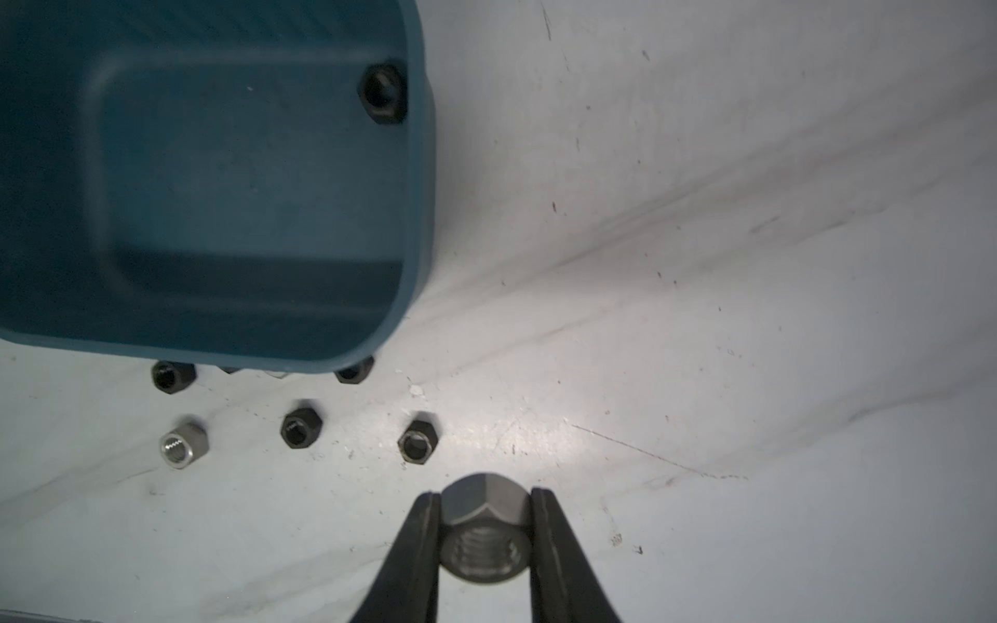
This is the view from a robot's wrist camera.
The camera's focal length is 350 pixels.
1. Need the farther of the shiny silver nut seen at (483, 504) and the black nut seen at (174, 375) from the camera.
black nut
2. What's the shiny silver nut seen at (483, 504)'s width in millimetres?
21
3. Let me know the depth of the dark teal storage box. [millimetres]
211
